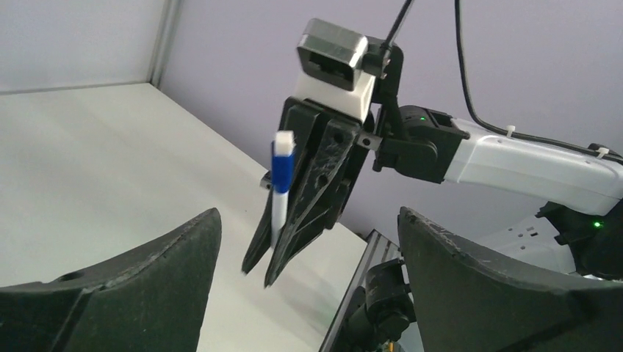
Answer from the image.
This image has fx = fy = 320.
The lateral shift required before the jaws line up with the blue-and-white pen is 1.6 centimeters left.
Along the gripper's pointing direction, the blue-and-white pen lies ahead of the fingertips by 3.6 centimeters.
